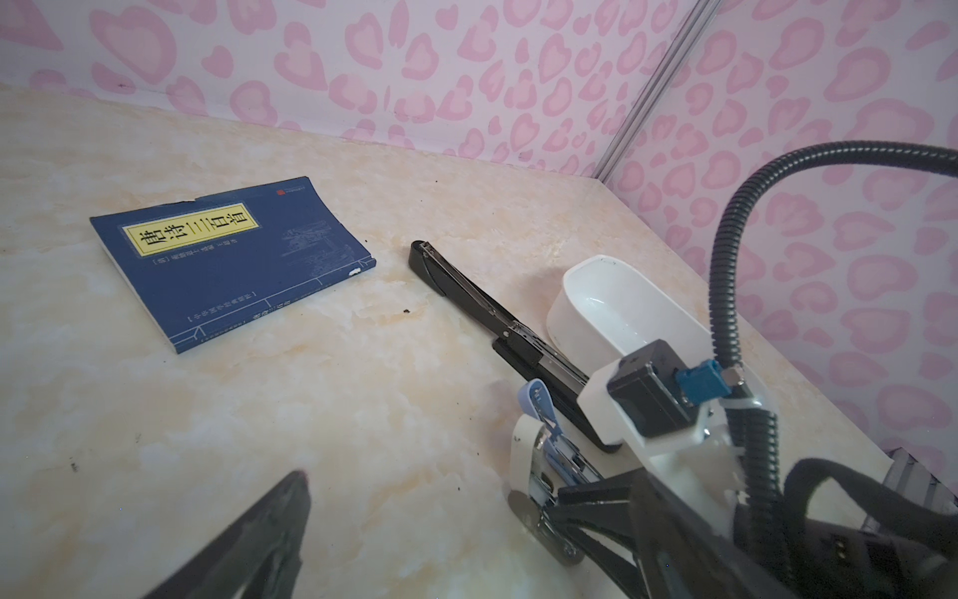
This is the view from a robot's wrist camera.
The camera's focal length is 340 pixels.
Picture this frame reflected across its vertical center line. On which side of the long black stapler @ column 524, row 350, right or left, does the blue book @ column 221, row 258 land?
right
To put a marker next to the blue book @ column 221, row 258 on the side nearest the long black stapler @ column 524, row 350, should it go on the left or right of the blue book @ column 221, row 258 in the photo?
right
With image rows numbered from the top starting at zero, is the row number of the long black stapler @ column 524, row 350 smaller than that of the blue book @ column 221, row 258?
no
